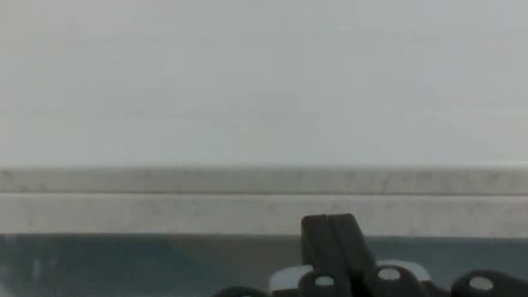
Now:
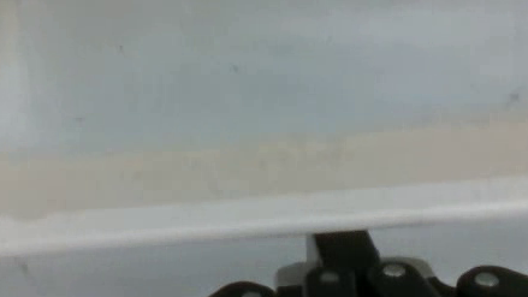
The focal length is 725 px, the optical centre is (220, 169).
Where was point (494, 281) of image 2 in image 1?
moved
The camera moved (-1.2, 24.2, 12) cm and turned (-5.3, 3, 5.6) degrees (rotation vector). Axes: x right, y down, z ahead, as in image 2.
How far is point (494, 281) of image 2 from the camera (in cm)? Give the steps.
Same point in image 1: it moved, so can't triangulate
Depth ≈ 14.4 cm
